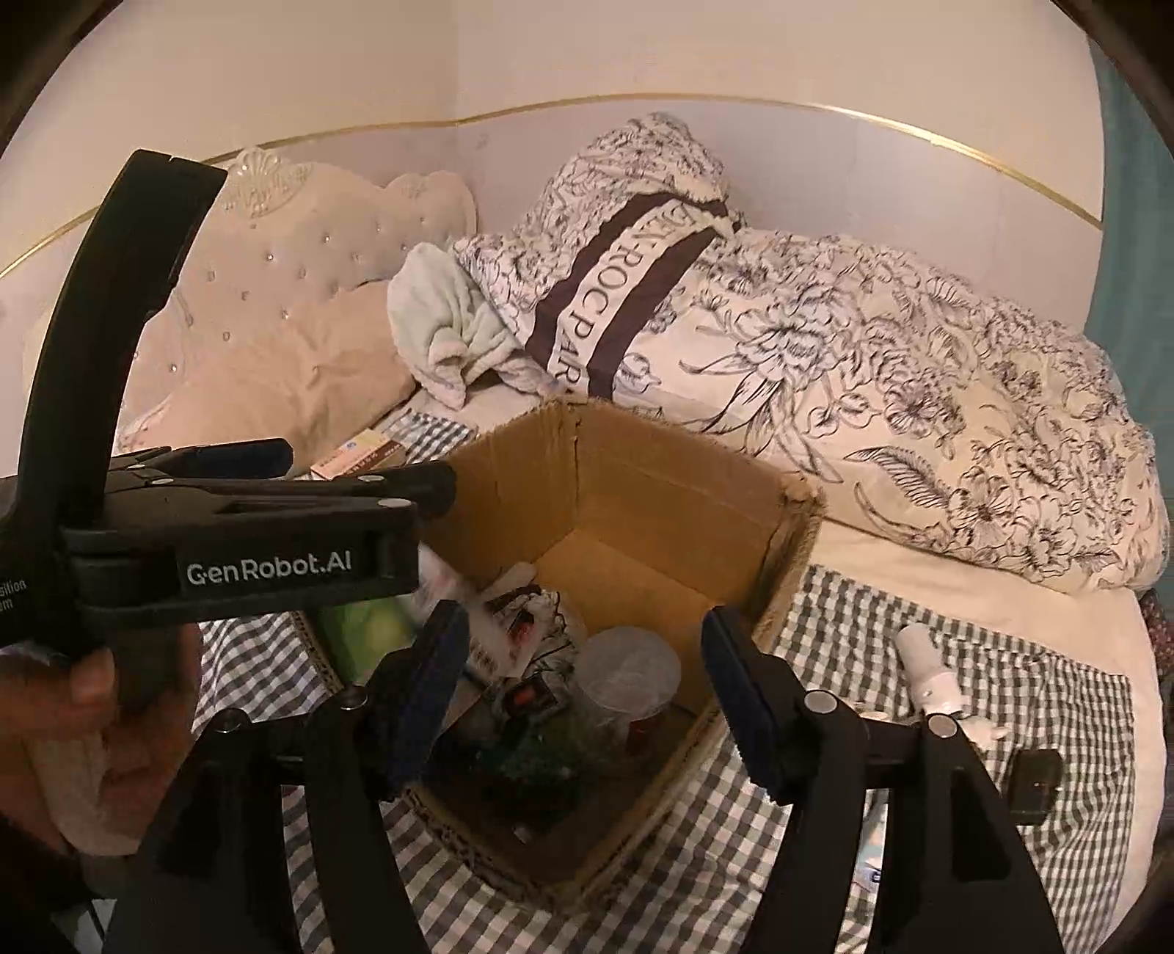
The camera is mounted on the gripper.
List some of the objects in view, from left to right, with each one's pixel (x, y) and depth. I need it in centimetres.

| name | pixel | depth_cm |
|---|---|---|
| beige pillow | [312, 381] | 53.7 |
| green package | [356, 637] | 19.7 |
| checkered cloth | [424, 437] | 58.1 |
| light green towel | [445, 329] | 63.2 |
| clear plastic cup | [624, 679] | 23.5 |
| cardboard box | [643, 522] | 38.4 |
| floral duvet | [930, 411] | 38.1 |
| white bottle | [933, 688] | 25.9 |

